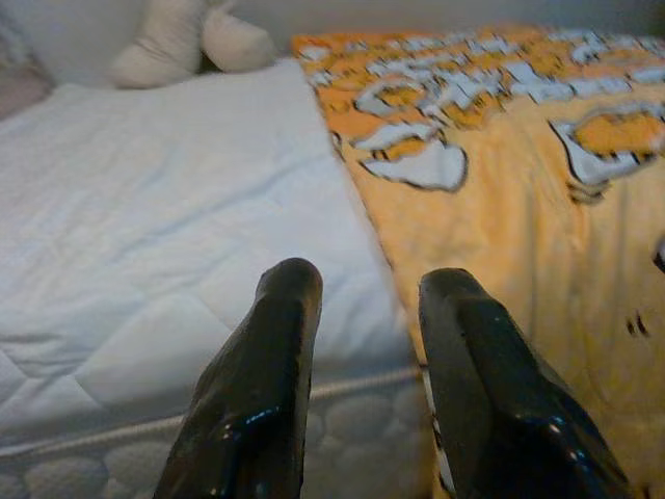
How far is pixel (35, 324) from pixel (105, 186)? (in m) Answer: Approx. 0.279 meters.
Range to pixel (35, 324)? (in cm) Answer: Approx. 36.3 centimeters.
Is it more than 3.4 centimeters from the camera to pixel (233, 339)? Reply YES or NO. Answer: YES.
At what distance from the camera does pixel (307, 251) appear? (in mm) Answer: Approx. 414 millimeters.
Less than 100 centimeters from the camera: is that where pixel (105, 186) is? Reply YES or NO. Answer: YES.
